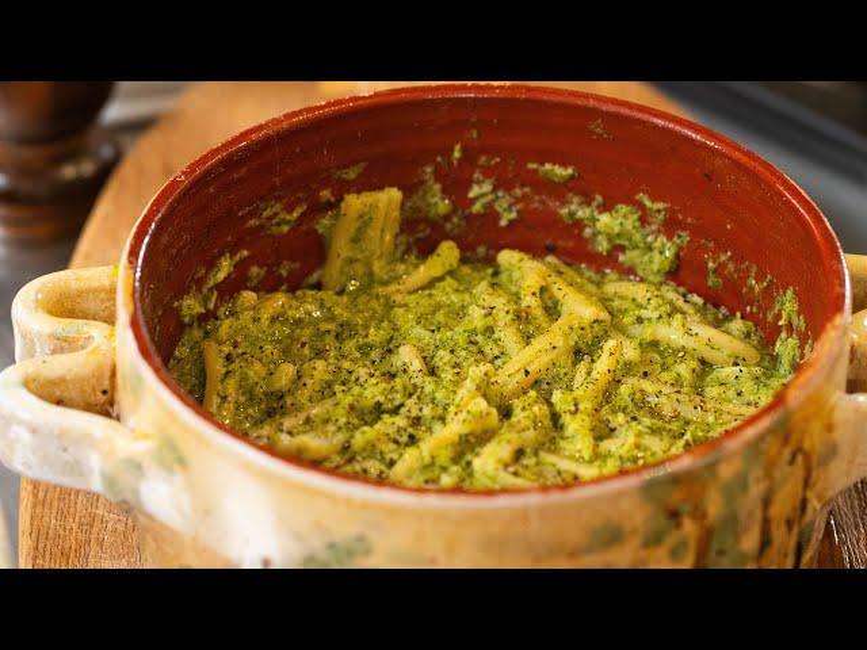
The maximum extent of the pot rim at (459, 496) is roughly 20 cm.
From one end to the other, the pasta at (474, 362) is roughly 19 cm.
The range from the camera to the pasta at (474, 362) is 59 cm.
